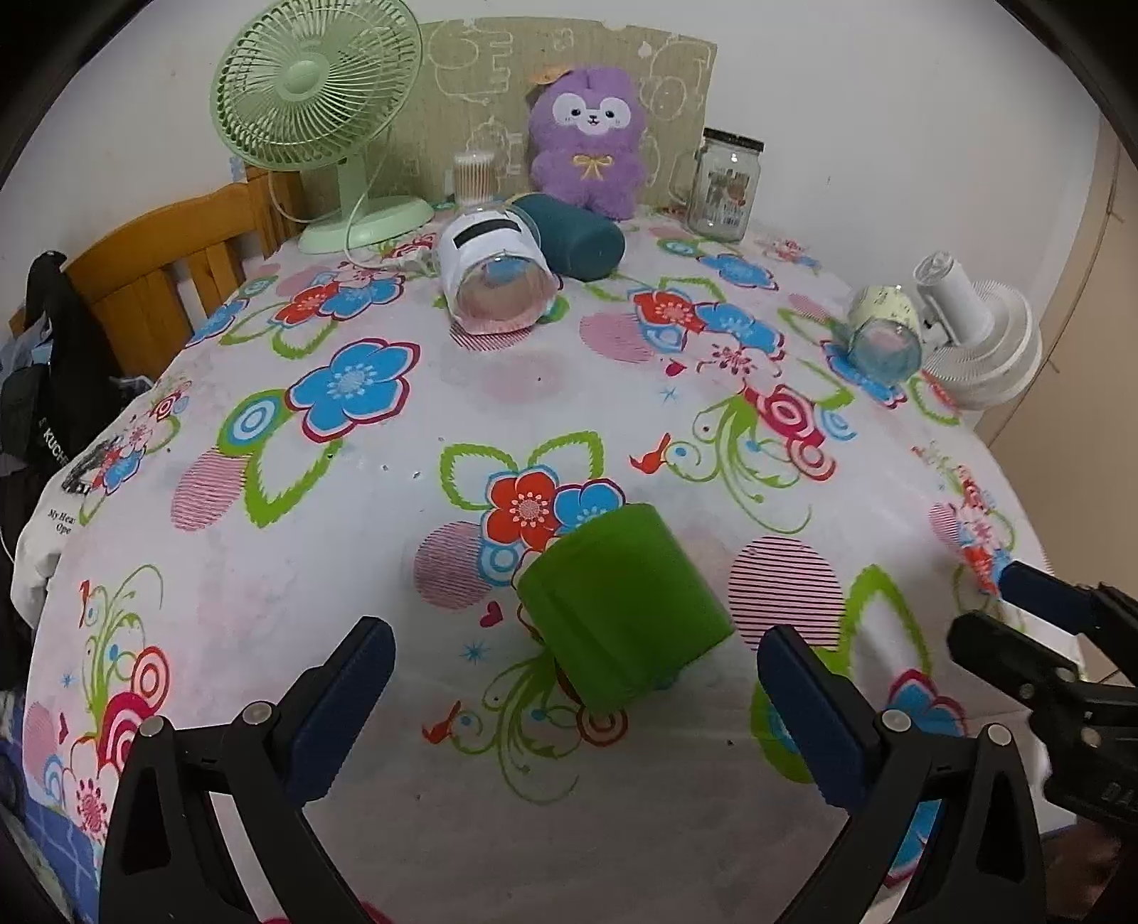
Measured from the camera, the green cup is 11.3 cm away.
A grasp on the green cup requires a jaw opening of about 4.7 cm.
